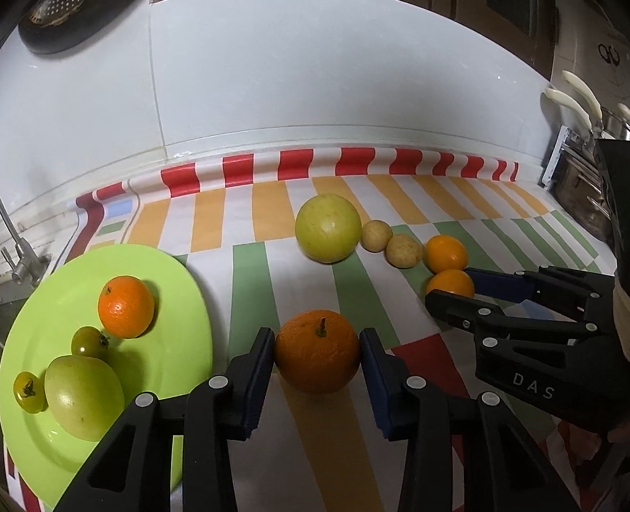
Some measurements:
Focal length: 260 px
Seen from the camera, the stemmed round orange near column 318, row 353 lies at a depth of 4 inches.
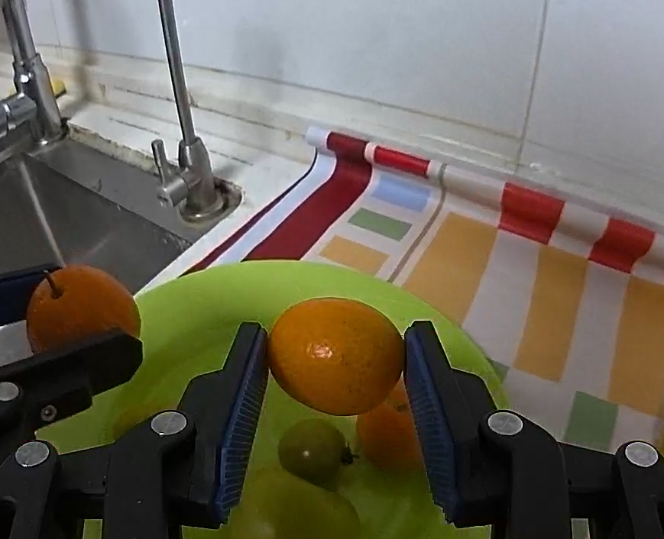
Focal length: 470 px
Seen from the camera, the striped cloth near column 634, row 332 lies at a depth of 10 inches.
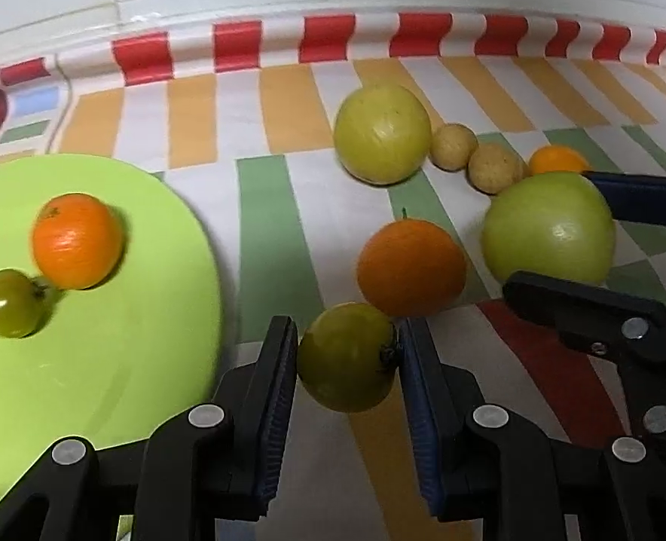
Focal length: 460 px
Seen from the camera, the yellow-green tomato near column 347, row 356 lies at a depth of 4 inches.
